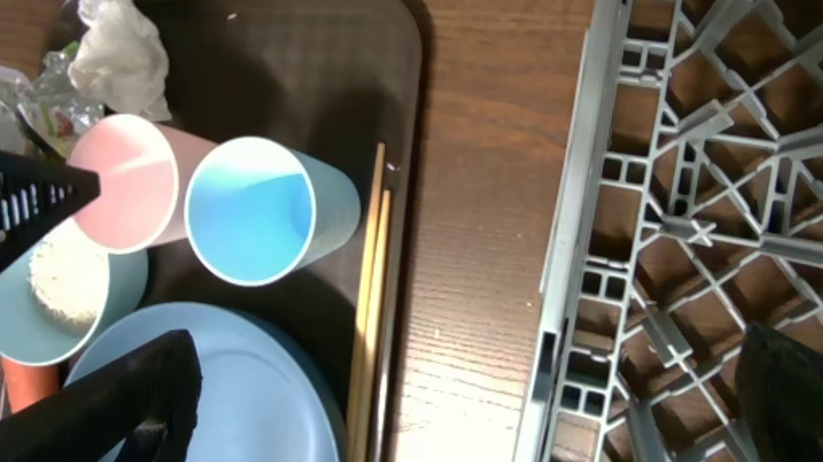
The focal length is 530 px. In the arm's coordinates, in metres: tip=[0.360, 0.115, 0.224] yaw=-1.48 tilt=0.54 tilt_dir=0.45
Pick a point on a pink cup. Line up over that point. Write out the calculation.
Pink cup: pixel (142, 153)
Going straight down, the gripper lands at: (537, 286)
Error right in the picture ≈ -0.223 m
Error up in the picture ≈ 0.063 m
Picture right, in the arm's axes = (cos(yaw), sin(yaw)) = (cos(-1.48), sin(-1.48)) = (0.091, -0.996)
Picture up, in the arm's axes = (-sin(yaw), cos(yaw)) = (0.996, 0.091)
Move = error right × picture right + error up × picture up = -0.223 × (0.091, -0.996) + 0.063 × (0.996, 0.091) = (0.042, 0.228) m
Goal = tip + move = (0.360, 0.115) + (0.042, 0.228) = (0.402, 0.343) m
Length of the move = √(0.042² + 0.228²) = 0.232 m
Lined up already (within 0.02 m)? 0.232 ≥ 0.02, so no
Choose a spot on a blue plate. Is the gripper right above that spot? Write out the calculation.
Blue plate: pixel (271, 430)
Going straight down, the gripper lands at: (537, 286)
Error right in the picture ≈ -0.186 m
Error up in the picture ≈ -0.115 m
Picture right, in the arm's axes = (cos(yaw), sin(yaw)) = (cos(-1.48), sin(-1.48)) = (0.091, -0.996)
Picture up, in the arm's axes = (-sin(yaw), cos(yaw)) = (0.996, 0.091)
Move = error right × picture right + error up × picture up = -0.186 × (0.091, -0.996) + (-0.115) × (0.996, 0.091) = (-0.131, 0.175) m
Goal = tip + move = (0.360, 0.115) + (-0.131, 0.175) = (0.229, 0.290) m
Length of the move = √((-0.131)² + 0.175²) = 0.219 m
Lined up (within 0.02 m)? 0.219 ≥ 0.02, so no
